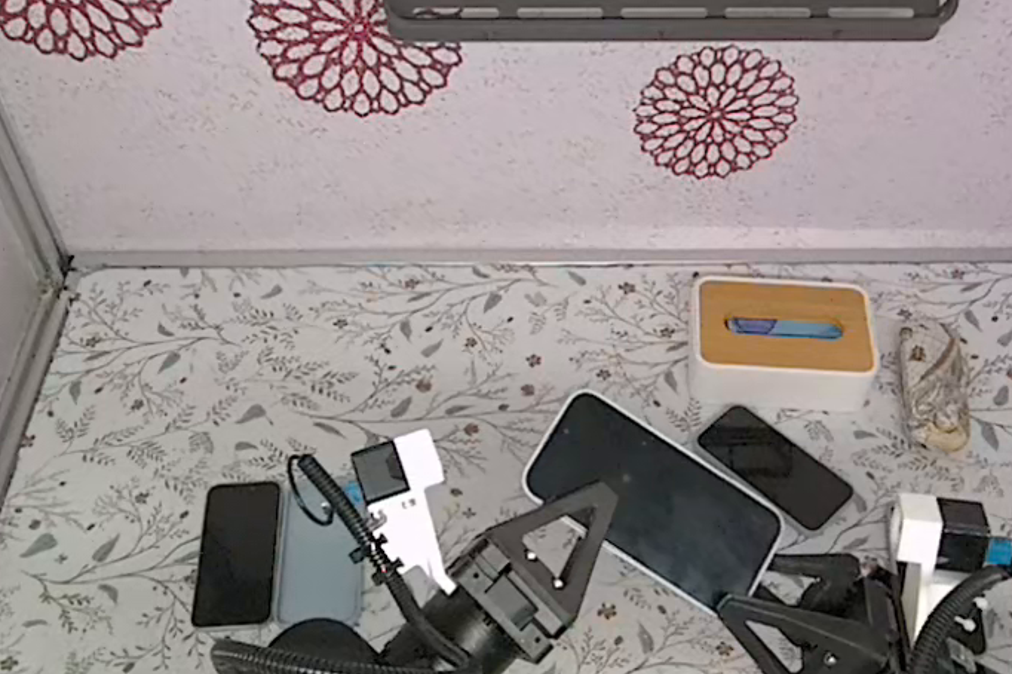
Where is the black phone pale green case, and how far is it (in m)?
(235, 582), 0.976 m
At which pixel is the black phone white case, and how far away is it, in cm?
(677, 508), 63.9 cm
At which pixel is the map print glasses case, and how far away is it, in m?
(935, 374), 1.095 m
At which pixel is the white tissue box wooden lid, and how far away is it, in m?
(809, 346), 1.083 m
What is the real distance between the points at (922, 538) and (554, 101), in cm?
68.2
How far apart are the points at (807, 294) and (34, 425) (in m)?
0.789
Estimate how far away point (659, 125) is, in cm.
116.1
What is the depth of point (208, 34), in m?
1.055
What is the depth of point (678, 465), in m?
0.644
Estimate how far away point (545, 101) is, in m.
1.133
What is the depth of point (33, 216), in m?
1.196
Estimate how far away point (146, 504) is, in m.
1.039
